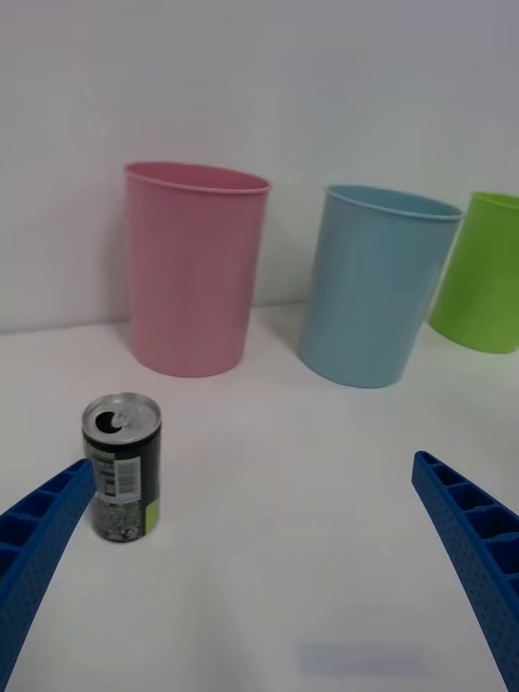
the pink bin seen at column 194, row 251 measured length:
270 mm
the light blue bin seen at column 375, row 270 camera range:
472 mm
the pink bin seen at column 194, row 251 distance from lens:
444 mm
the light blue bin seen at column 375, row 270 maximum length:
266 mm
the light blue bin seen at column 375, row 270 width (real):
143 mm
nearer of the can and the lime green bin seen at column 480, row 292:
the can
width across the pink bin seen at column 194, row 251:
145 mm
dist the pink bin seen at column 194, row 251 to the can seen at column 123, row 443:
238 mm
